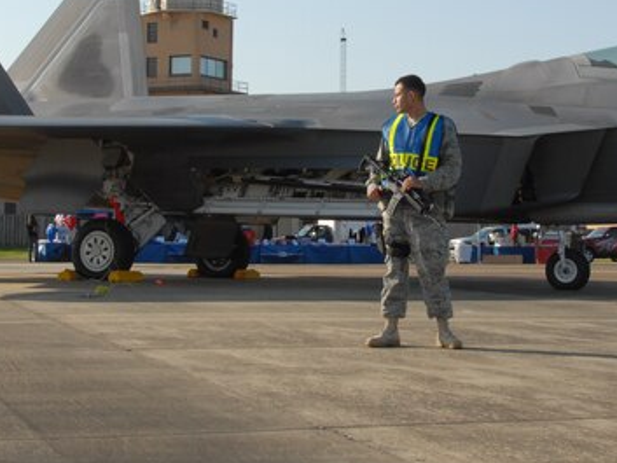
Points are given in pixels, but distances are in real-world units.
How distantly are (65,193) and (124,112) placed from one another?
1.82 meters

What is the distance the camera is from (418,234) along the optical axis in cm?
772

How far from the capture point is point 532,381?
239 inches

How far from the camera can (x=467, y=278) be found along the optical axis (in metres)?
18.7

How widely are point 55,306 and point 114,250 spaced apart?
4.62m

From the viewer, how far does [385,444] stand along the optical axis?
4425 mm

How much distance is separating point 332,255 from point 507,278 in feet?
51.7

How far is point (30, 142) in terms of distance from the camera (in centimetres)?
1551

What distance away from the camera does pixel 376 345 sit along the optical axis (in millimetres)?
7548

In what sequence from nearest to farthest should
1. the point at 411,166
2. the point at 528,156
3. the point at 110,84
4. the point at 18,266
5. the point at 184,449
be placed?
the point at 184,449 < the point at 411,166 < the point at 528,156 < the point at 110,84 < the point at 18,266

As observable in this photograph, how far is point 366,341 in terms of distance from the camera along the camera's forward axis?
25.8ft

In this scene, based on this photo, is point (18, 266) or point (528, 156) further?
point (18, 266)

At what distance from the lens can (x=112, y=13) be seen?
19.0 m

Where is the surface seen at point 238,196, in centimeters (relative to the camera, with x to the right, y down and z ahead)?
(-89, -45, 1598)

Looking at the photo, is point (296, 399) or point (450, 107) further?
point (450, 107)

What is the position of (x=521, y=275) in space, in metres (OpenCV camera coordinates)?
(3.54, 0.72, 20.66)

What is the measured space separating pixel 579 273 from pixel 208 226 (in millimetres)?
5257

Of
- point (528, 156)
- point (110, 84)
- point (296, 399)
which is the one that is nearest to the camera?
point (296, 399)

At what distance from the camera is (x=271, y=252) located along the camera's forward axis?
110 ft

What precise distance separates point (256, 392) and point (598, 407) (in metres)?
1.51

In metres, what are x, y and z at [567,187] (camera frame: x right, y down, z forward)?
(2.91, -0.49, 13.88)

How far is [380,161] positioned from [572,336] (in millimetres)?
1753

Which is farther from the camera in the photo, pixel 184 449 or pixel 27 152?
pixel 27 152
